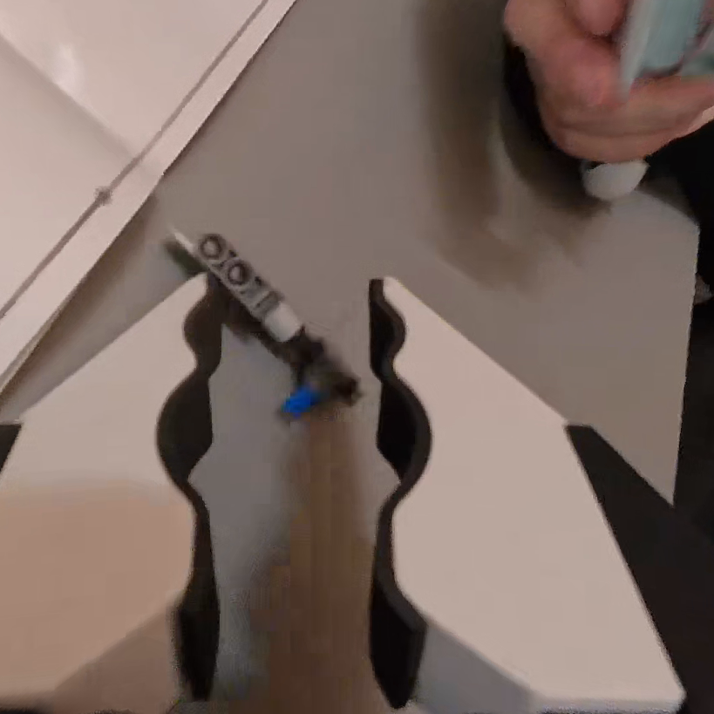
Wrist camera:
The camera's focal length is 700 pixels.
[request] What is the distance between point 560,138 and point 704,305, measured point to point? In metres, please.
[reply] about 0.203 metres
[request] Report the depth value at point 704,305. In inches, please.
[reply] about 16.0 inches
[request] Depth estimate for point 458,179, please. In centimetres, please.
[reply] about 24.1 centimetres
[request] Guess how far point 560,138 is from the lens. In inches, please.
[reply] about 9.8 inches
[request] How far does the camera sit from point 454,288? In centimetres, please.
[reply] about 22.6 centimetres
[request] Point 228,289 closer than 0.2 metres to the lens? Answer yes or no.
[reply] yes
